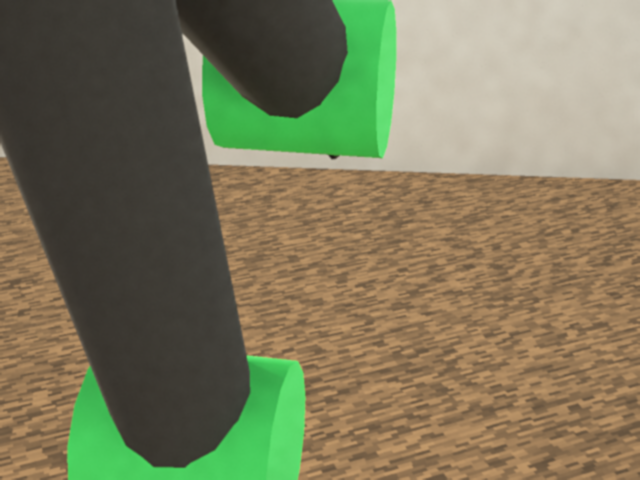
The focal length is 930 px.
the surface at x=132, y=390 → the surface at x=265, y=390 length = 0.07 meters.
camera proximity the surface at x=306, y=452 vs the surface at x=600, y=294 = The surface at x=306, y=452.
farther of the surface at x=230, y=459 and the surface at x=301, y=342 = The surface at x=301, y=342.
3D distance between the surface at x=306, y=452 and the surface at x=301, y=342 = 0.46 meters.
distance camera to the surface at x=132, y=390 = 0.35 meters.
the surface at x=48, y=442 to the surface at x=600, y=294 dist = 1.59 meters.
